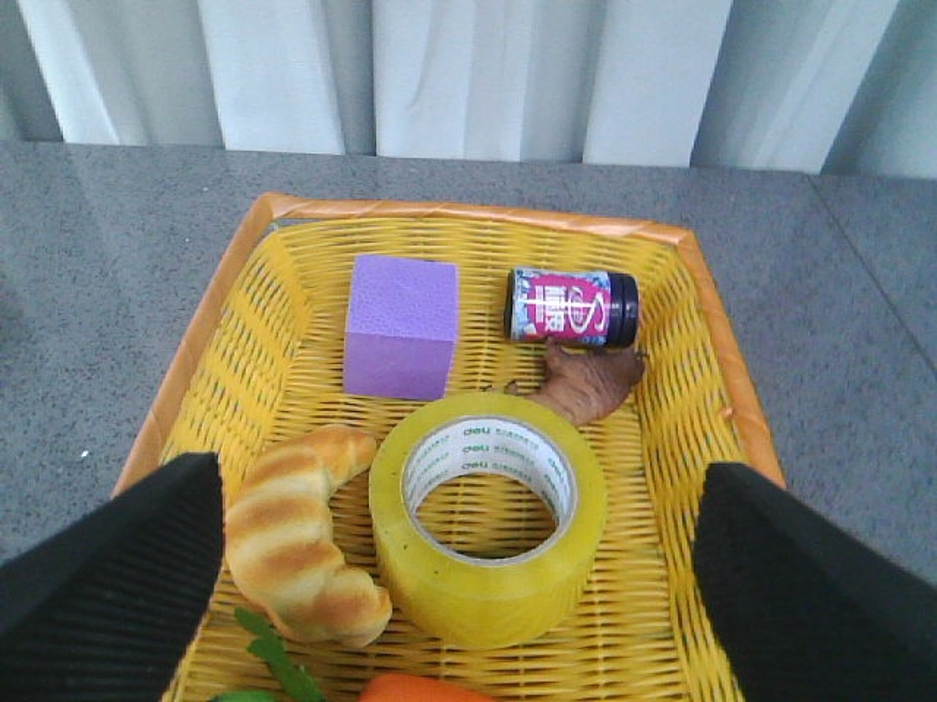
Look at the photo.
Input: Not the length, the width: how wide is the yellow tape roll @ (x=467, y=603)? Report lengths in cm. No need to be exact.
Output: 10
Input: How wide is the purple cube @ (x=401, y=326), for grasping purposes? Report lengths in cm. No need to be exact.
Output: 6
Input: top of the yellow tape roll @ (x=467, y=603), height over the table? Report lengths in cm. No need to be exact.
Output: 6
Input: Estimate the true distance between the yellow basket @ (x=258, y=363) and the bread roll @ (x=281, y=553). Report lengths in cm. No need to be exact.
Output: 13
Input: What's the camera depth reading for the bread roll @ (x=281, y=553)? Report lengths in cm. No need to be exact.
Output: 32
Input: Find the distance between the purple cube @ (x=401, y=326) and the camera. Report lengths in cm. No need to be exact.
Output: 39
